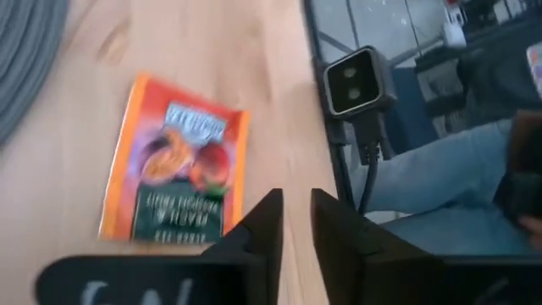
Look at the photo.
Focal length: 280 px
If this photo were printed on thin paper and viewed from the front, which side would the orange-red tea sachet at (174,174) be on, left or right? left
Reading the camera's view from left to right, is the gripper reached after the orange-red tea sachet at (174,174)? yes
